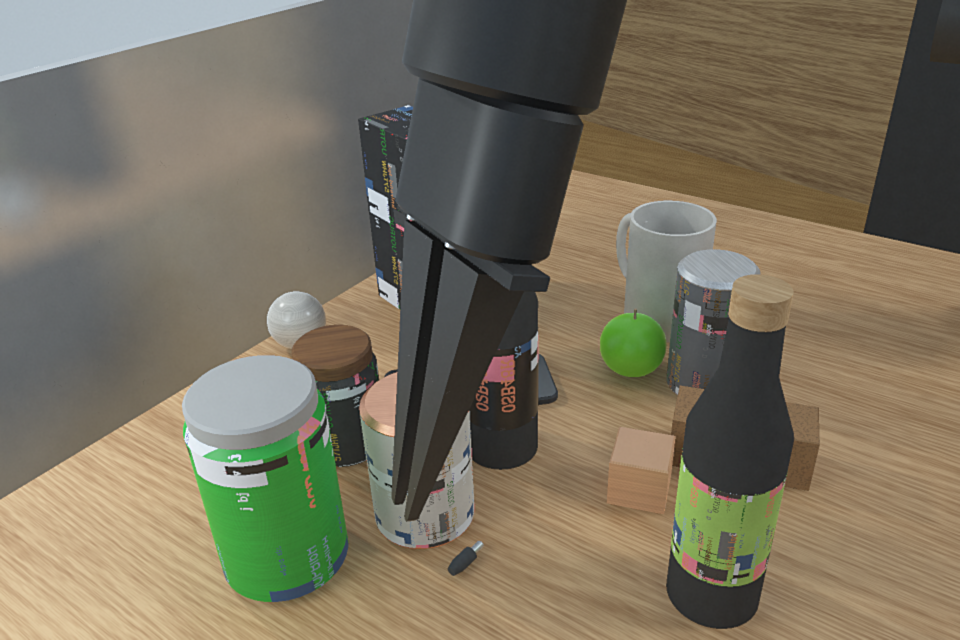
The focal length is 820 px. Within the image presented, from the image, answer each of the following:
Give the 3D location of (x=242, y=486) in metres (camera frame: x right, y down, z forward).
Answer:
(-0.141, 0.099, 0.487)

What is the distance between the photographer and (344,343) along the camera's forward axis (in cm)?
63.1

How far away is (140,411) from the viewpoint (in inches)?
39.84

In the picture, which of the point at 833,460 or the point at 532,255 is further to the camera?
the point at 833,460

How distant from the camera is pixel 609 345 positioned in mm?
728

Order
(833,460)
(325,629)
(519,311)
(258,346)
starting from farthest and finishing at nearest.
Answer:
(258,346) > (833,460) > (519,311) > (325,629)

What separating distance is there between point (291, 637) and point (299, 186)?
0.72m

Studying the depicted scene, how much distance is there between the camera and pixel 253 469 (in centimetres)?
48.1

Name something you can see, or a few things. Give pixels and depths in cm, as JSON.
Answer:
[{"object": "ball", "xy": [294, 317], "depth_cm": 77.4}, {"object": "mug", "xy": [660, 253], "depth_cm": 75.0}]

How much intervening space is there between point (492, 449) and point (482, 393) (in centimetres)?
5.4

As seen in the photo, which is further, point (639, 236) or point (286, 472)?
point (639, 236)

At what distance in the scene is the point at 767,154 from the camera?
3.25m

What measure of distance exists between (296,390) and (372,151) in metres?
0.36

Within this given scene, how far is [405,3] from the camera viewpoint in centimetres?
118.8

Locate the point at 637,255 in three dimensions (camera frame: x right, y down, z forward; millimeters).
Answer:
(148, -61, 769)

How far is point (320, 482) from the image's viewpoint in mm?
517

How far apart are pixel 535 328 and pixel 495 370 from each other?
4.3cm

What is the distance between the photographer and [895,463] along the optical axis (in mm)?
640
